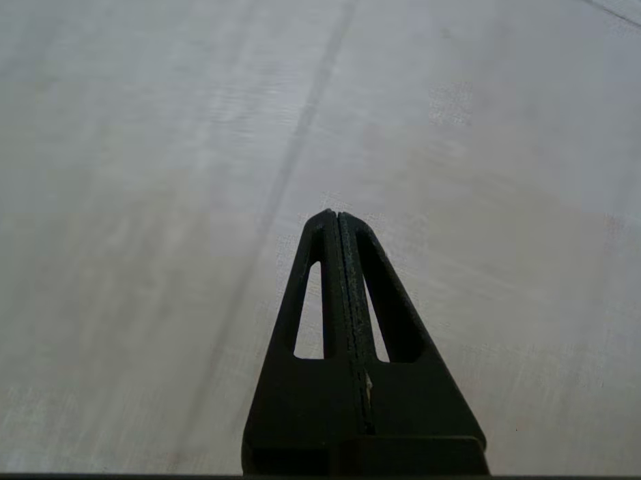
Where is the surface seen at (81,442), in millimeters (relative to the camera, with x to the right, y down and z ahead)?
(-122, 103, 218)

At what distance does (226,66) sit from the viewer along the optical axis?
0.242 meters

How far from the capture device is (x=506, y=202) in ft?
0.855

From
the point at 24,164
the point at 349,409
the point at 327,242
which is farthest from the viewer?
the point at 24,164

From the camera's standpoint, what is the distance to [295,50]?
251 mm

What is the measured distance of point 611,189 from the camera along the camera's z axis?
0.275 m

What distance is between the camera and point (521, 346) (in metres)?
0.257

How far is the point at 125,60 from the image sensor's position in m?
0.234

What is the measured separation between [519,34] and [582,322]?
17.5 cm

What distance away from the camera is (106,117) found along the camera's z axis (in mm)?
229

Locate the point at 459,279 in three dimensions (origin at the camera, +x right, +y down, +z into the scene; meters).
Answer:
(0.076, 0.021, 0.252)

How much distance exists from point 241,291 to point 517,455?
179mm

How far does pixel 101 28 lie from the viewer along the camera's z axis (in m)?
0.234

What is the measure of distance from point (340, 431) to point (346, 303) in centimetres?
3.0

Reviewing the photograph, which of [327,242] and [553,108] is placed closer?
[327,242]

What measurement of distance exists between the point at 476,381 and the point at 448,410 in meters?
0.198

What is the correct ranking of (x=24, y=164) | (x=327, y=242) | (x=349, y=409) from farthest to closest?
1. (x=24, y=164)
2. (x=327, y=242)
3. (x=349, y=409)

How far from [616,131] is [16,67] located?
343mm

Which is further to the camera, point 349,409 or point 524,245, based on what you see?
point 524,245

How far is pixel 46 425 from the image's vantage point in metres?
0.217

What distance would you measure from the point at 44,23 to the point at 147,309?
162mm

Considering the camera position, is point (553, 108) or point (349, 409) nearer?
point (349, 409)

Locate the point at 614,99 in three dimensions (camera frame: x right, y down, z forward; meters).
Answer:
(0.177, -0.085, 0.279)
